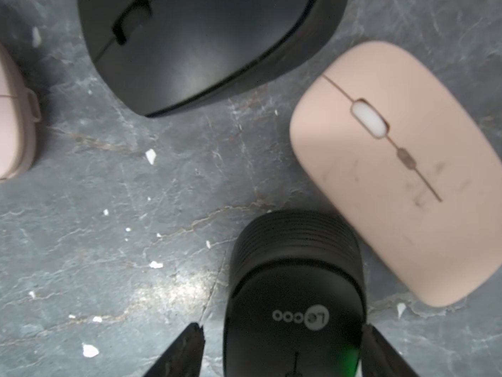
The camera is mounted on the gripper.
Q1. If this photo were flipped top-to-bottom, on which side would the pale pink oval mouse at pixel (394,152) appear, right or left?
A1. right

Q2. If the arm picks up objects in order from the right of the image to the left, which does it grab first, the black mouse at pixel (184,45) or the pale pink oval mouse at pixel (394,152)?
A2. the pale pink oval mouse

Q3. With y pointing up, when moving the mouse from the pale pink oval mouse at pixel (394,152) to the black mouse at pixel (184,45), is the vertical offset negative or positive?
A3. positive

